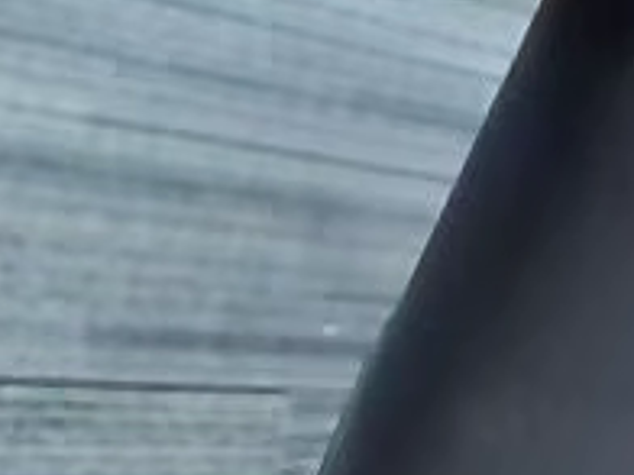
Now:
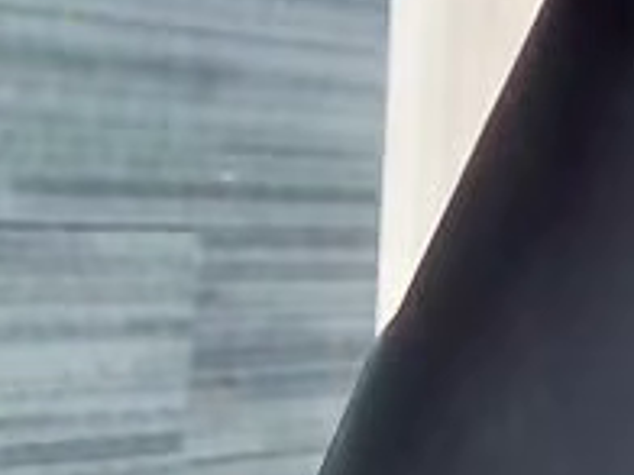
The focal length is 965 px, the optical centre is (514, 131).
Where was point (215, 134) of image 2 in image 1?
[319, 280]
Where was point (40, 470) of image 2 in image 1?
out of view
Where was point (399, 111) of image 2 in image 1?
hidden
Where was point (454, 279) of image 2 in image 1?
on the gripper
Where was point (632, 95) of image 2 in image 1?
on the gripper
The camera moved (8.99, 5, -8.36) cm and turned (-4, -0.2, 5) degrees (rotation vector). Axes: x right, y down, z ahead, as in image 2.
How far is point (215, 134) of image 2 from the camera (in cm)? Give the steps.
In image 1: (319, 280)
Lens distortion: small
Corrected for the turn = (319, 280) rotated by (4, 0.2, -5) degrees = (335, 228)
Parallax in x = 335 - 215 = 120 px
Pixels from centre = 335 - 514 = -179 px
Depth = (focal length × move right - pixels from centre × move ahead) / parallax = (965 × 8.99 - (-179) × (-8.36)) / 120 = (8675.35 - 1496.44) / 120 = 7178.91 / 120 = 59.8 cm
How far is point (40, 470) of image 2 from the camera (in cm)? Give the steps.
In image 1: out of view, so can't triangulate
Estimated depth ≈ 53.8 cm
